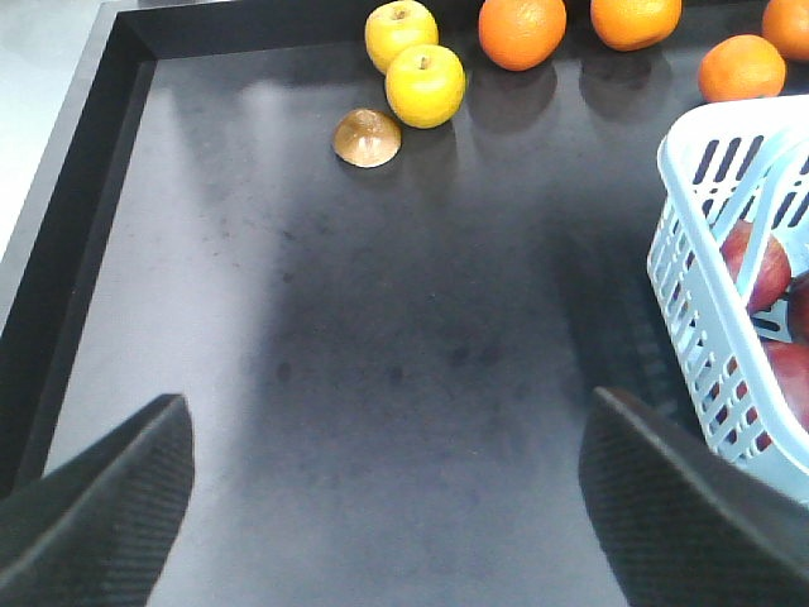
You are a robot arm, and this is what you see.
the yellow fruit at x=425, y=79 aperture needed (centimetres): 7.7
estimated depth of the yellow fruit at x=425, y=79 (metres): 0.607
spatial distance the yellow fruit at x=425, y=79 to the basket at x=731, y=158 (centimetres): 27.7
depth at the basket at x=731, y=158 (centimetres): 48.6
